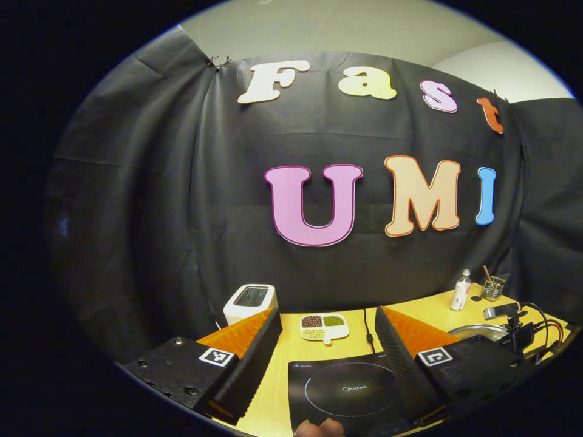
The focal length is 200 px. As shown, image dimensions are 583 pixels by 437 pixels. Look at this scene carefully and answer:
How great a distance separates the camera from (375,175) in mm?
571

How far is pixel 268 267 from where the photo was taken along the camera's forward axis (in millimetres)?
696

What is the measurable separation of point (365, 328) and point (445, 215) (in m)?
0.53

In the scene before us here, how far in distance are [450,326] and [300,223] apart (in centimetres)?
66.5

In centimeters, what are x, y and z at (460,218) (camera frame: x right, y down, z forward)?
(62.9, -0.4, 52.6)

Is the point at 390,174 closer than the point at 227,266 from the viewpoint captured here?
Yes

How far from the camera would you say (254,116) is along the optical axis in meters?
0.64

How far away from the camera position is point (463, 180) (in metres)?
0.50

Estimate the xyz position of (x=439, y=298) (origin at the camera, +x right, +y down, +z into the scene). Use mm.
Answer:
(588, 382, 560)

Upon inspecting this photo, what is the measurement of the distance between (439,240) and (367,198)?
0.34 meters

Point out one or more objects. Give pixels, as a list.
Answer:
- cooktop (352, 391)

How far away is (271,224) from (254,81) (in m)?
0.70

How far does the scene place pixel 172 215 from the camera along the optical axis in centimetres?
65.2

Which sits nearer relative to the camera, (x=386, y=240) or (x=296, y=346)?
(x=296, y=346)

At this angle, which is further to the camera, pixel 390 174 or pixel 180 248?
pixel 180 248

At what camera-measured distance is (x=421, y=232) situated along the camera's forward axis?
56.4cm

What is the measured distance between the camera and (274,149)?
2.083ft

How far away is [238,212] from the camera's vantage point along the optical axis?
68.8 cm
